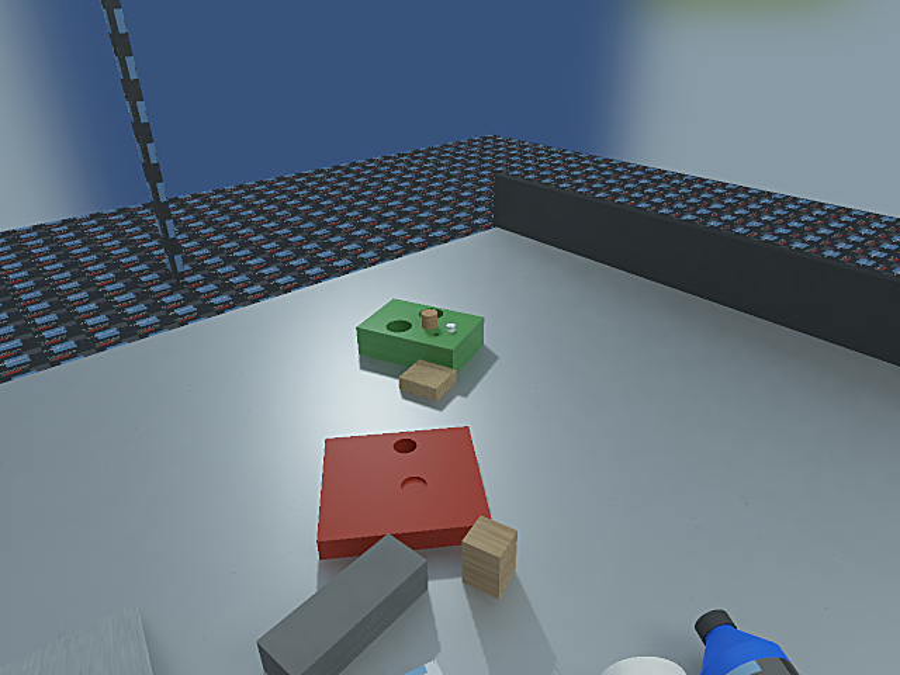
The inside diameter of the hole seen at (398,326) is 0.041 metres.
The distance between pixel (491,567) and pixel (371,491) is 0.169 metres.
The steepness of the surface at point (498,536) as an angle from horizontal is 0°.
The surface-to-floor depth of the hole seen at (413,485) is 0.004 metres.
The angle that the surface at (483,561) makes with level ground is 90°.
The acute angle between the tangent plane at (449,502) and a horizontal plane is 0°.
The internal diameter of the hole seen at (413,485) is 0.029 metres.
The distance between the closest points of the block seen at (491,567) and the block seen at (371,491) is 0.017 metres.
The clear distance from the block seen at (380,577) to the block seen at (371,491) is 0.011 metres.
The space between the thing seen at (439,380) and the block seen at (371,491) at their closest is 0.094 metres.
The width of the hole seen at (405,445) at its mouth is 0.028 metres.
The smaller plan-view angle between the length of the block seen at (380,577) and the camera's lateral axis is 49°.
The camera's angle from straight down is 61°.
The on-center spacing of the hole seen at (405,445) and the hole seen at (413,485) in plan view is 0.070 metres.
